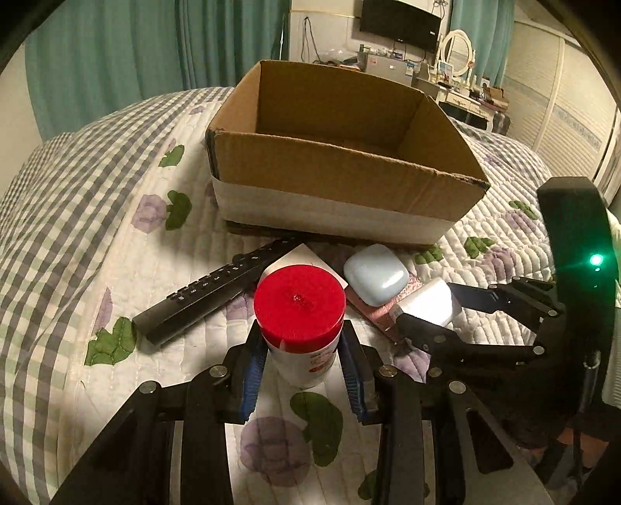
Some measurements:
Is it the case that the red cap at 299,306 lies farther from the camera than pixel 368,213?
nope

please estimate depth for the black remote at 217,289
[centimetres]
14.8 cm

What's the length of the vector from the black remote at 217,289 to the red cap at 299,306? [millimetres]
81 mm

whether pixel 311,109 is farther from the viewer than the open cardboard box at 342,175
yep

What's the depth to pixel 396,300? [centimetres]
18.5 cm

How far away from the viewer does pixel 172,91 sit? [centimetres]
130.4 cm

